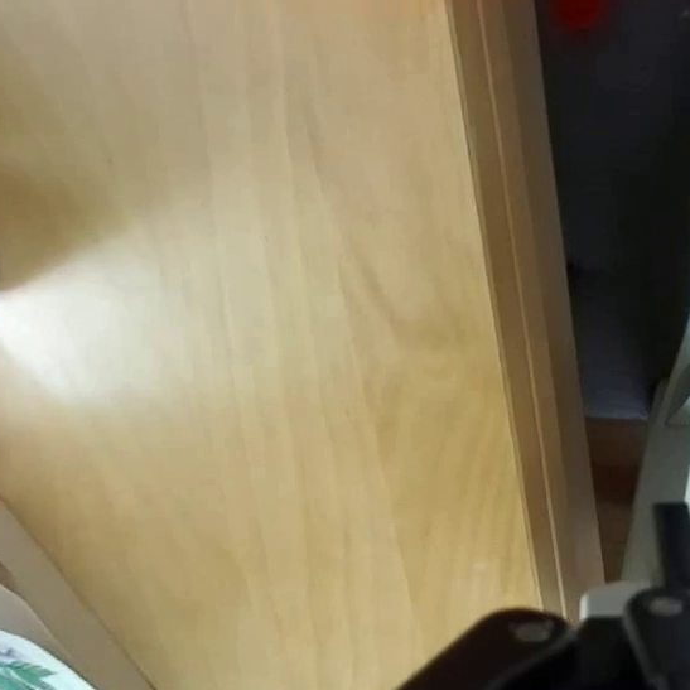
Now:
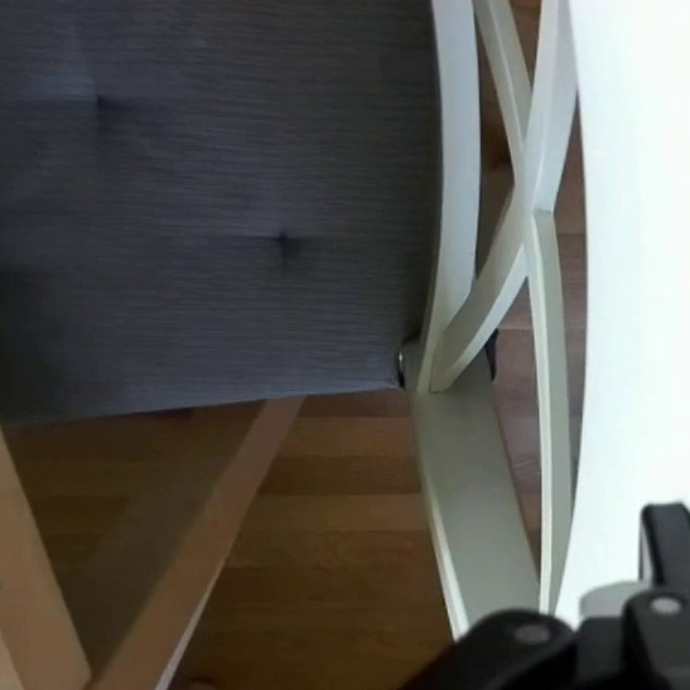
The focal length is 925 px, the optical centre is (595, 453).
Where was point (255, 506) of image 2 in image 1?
out of view
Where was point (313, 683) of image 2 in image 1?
out of view
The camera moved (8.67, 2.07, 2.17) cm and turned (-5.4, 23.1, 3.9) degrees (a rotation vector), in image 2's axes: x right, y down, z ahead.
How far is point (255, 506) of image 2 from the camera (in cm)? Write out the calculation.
Same point in image 1: out of view, so can't triangulate
Depth by eye: about 126.2 cm
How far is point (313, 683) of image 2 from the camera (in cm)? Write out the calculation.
Same point in image 1: out of view, so can't triangulate
Depth by eye: about 143.6 cm
